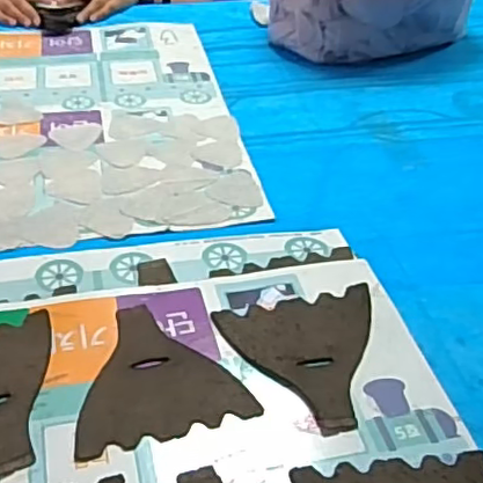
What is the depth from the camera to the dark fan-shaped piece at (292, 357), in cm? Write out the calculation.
Edge pixels: (212, 321), (371, 321)
Physical size parallel to the image plane ≈ 12.3 cm
Size in the image = 371 − 212 = 159 px
Focal length ≈ 690 px
Depth = focal length × physical size / size in the image = 690 × 12.3 / 159 = 53.4 cm
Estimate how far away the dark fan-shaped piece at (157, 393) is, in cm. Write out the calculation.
Edge pixels: (79, 411), (263, 410)
Physical size parallel to the image plane ≈ 14.0 cm
Size in the image = √((263 − 79)² + (411 − 410)²) = 184 px
Depth = focal length × physical size / size in the image = 690 × 14.0 / 184 = 52.5 cm
